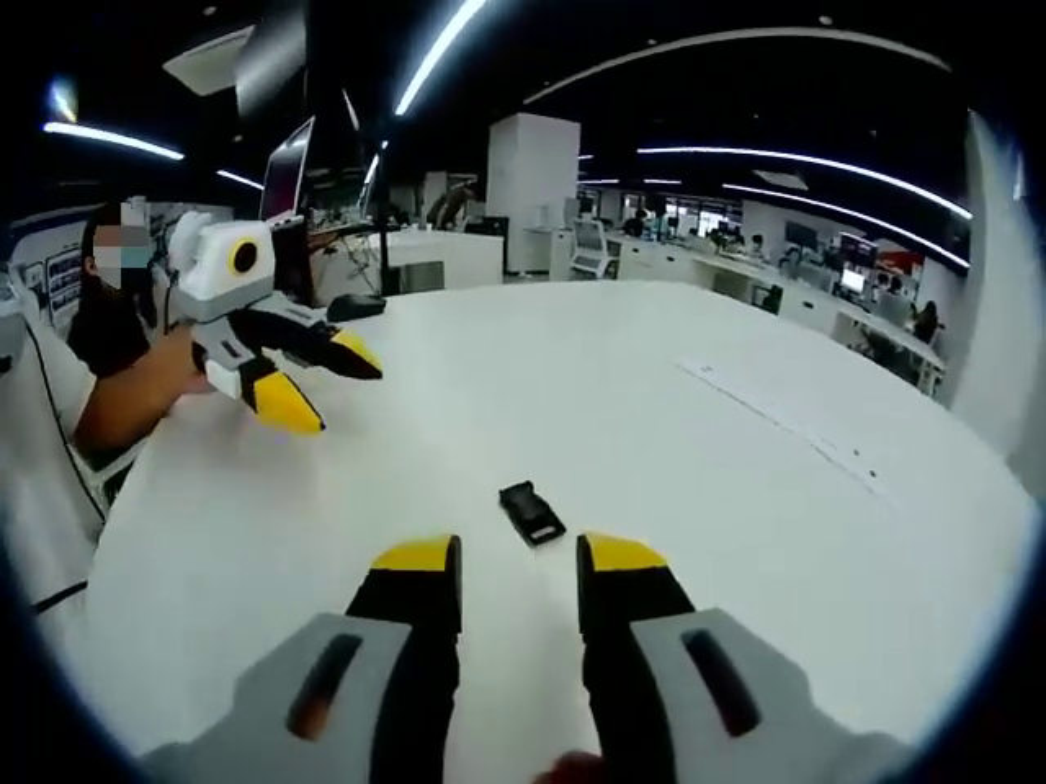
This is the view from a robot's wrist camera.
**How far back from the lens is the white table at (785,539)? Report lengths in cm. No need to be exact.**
15 centimetres

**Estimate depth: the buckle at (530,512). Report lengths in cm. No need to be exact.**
17 centimetres

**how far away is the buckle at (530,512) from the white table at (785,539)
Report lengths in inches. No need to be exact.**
6 inches

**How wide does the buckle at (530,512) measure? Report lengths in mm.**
21 millimetres

